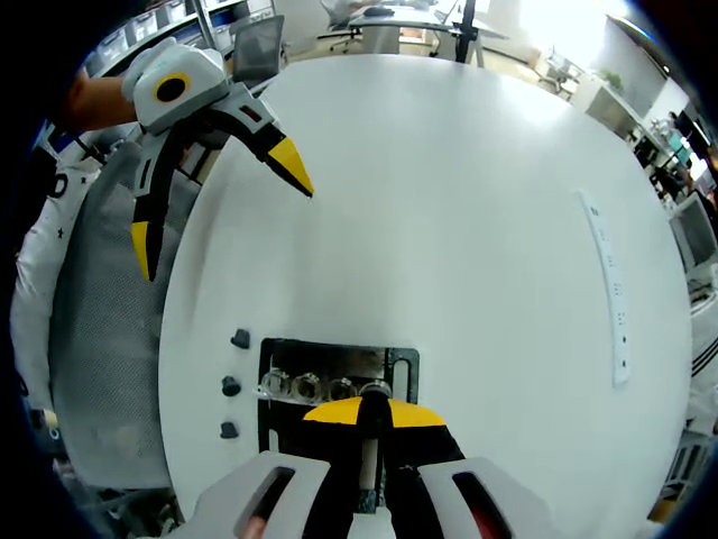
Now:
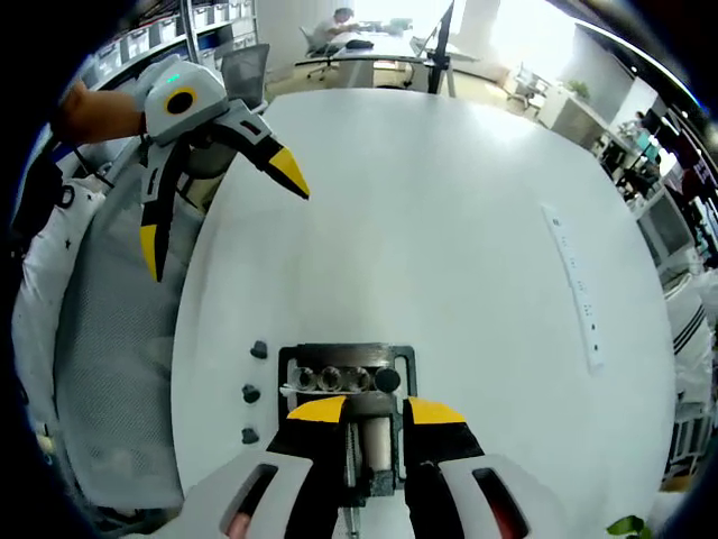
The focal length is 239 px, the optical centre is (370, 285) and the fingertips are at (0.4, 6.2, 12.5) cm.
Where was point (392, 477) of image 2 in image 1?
[375, 492]
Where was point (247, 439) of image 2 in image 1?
[226, 433]
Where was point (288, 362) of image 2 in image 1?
[271, 356]
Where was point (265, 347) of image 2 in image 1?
[247, 337]
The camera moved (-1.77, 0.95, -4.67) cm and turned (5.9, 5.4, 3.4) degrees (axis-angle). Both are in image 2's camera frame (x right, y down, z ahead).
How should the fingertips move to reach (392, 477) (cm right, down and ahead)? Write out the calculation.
In image 1: (375, 492)
Lens distortion: too large to triangulate
Depth by eye: about 16.5 cm
Right of the camera: about 2.0 cm
Down from the camera: about 17.5 cm
Offset = (right, down, depth) - fingertips = (2.0, 17.5, 16.5) - (0.4, 6.2, 12.5) = (1.6, 11.3, 4.0) cm
Between the fingers? no
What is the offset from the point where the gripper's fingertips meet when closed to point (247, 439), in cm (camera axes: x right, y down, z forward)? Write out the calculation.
In image 1: (226, 433)
Lens distortion: too large to triangulate
Depth by eye: about 17.9 cm
Right of the camera: about -12.3 cm
Down from the camera: about 15.3 cm
Offset = (right, down, depth) - fingertips = (-12.3, 15.3, 17.9) - (0.4, 6.2, 12.5) = (-12.7, 9.1, 5.4) cm
Between the fingers? no
